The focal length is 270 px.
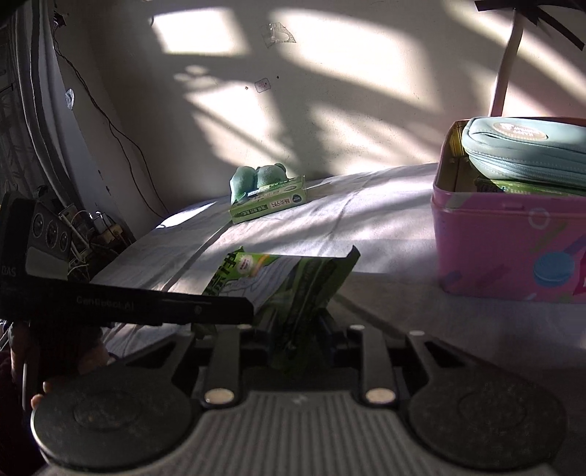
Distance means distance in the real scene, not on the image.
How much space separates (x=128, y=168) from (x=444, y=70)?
905 millimetres

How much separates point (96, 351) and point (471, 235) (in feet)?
0.796

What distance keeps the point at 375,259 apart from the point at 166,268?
321mm

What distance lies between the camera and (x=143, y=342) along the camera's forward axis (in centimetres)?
24.6

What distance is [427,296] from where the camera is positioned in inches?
6.73

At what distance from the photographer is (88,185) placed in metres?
0.755

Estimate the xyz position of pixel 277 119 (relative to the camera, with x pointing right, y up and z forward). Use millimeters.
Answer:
(-44, 263, 493)

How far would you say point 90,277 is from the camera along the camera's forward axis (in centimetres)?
65.4

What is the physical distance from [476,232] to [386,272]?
0.089 metres

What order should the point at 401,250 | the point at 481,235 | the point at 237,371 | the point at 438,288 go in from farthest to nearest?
1. the point at 401,250
2. the point at 438,288
3. the point at 481,235
4. the point at 237,371

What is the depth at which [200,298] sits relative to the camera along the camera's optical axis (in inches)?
5.50

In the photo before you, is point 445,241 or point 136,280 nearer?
point 445,241

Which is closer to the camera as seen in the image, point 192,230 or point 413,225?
point 413,225

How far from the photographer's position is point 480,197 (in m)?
0.118

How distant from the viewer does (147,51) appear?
48.6 centimetres

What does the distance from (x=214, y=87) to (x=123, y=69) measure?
1.298 ft

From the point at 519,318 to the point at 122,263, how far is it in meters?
0.690

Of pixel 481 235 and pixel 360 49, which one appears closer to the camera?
pixel 481 235

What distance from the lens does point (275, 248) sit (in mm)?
316

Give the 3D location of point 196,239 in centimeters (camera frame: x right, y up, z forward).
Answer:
(-18.4, 2.4, 46.1)

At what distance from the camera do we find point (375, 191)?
0.360 meters

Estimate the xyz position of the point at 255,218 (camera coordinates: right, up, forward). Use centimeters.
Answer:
(-7.1, 5.6, 43.4)

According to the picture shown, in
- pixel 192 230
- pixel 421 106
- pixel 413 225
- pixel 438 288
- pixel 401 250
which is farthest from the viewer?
pixel 192 230
